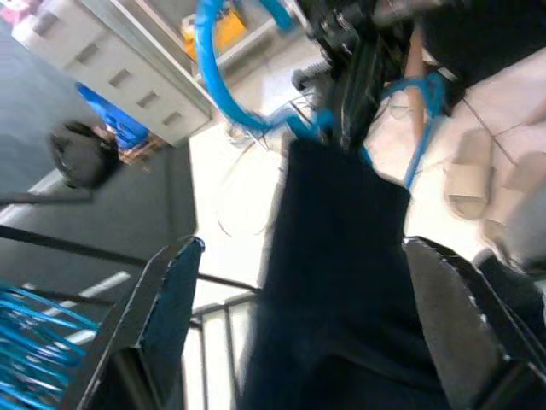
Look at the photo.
Assess if the spot at pixel column 434, row 281 is at a larger distance from the camera than the spot at pixel column 104, row 356.
A) No
B) Yes
B) Yes
Is the spot at pixel column 475, row 323 nearer to the camera than the spot at pixel column 46, row 22, or the other way round?
A) the spot at pixel column 475, row 323
B) the spot at pixel column 46, row 22
A) the spot at pixel column 475, row 323
please estimate depth for the spot at pixel column 449, row 224
A) 59.0 centimeters
B) 93.1 centimeters
B) 93.1 centimeters
Estimate how far from the lens the spot at pixel column 207, row 378 is.
A) 47.8 centimeters
B) 72.5 centimeters
C) 109.9 centimeters
D) 166.6 centimeters
C) 109.9 centimeters
Work out how far the spot at pixel column 229, row 234 is from the camera's viewpoint.
A) 34.5 centimeters
B) 83.6 centimeters
C) 130.1 centimeters
D) 53.7 centimeters
C) 130.1 centimeters
